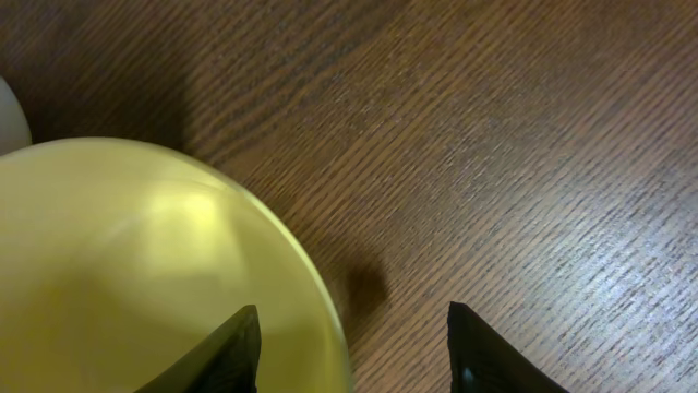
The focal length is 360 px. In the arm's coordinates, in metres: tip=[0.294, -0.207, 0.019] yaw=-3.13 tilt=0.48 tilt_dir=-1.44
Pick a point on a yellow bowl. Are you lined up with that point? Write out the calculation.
Yellow bowl: pixel (144, 247)
Going straight down, the gripper lands at: (350, 298)
Error right in the image ~ -0.074 m
Error up in the image ~ 0.017 m
Image right, in the arm's axes = (cos(yaw), sin(yaw)) = (cos(-3.13), sin(-3.13)) = (-1.000, -0.012)
Image up, in the arm's axes = (-sin(yaw), cos(yaw)) = (0.012, -1.000)
Move = error right * image right + error up * image up = -0.074 * (-1.000, -0.012) + 0.017 * (0.012, -1.000) = (0.074, -0.016) m
New position = tip + move = (0.294, -0.207) + (0.074, -0.016) = (0.368, -0.223) m
Distance to move = sqrt(0.074**2 + (-0.016)**2) = 0.076 m
Lined up (within 0.02 m)? 0.076 >= 0.02, so no
